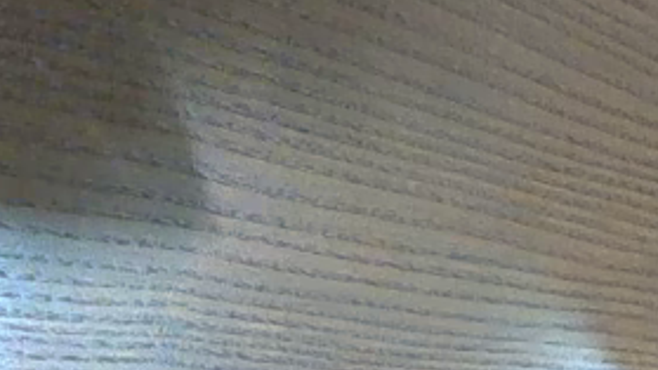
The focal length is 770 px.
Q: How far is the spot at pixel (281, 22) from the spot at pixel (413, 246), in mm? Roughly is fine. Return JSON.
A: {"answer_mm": 52}
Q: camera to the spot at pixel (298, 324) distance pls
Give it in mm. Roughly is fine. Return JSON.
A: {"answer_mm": 153}
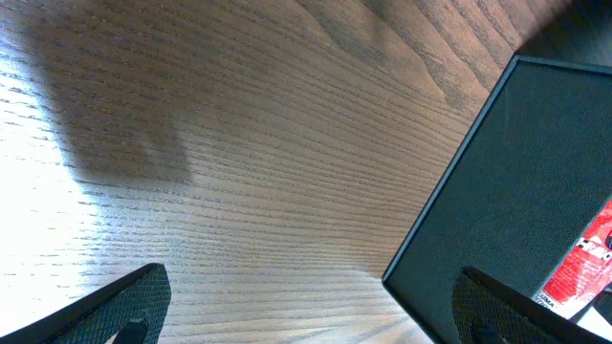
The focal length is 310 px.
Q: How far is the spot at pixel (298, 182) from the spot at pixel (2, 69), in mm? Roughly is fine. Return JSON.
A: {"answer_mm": 114}
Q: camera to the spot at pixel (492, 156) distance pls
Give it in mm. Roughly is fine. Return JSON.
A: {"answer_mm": 190}
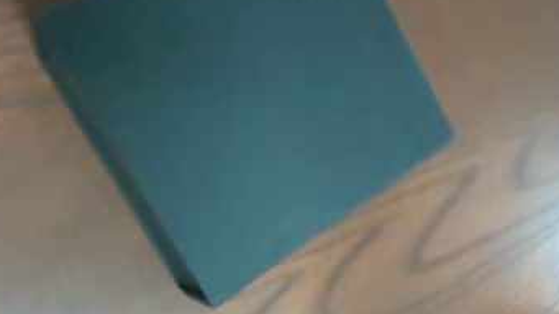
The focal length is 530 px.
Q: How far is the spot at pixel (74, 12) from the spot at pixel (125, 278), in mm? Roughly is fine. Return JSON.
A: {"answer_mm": 172}
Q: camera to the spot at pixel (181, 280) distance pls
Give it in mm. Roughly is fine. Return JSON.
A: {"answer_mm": 350}
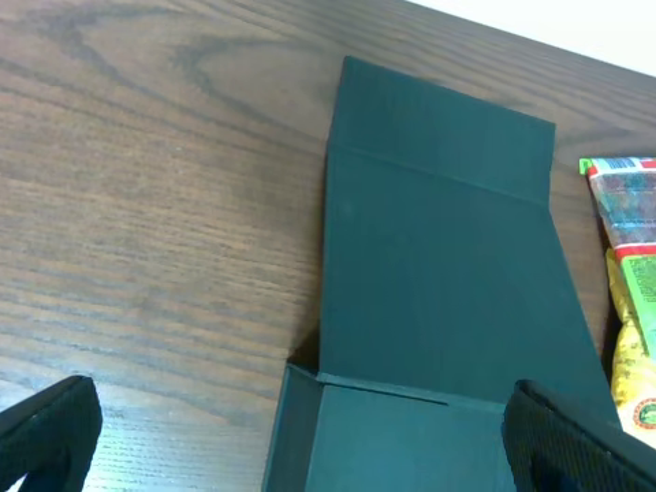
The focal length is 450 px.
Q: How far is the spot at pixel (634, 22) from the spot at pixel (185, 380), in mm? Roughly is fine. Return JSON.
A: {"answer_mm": 474}
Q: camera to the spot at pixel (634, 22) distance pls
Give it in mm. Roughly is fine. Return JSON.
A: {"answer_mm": 402}
